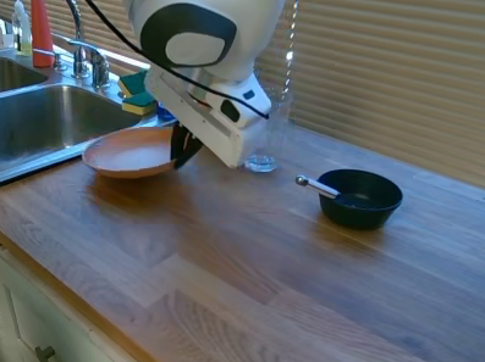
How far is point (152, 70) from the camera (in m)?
0.71
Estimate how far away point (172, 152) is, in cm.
77.1
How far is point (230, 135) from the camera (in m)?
0.66
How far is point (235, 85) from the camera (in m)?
0.61
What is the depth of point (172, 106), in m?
0.71
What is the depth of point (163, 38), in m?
0.51
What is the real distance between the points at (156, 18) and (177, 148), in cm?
27.4
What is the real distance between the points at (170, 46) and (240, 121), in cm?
14.4
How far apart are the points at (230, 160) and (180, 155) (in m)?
0.11
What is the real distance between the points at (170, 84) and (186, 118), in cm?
5.4
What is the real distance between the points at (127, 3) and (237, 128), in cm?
20.6
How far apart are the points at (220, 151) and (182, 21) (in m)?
0.22
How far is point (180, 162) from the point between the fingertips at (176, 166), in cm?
2.9
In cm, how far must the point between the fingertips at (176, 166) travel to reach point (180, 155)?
3.9
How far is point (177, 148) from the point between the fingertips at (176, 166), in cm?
4.7
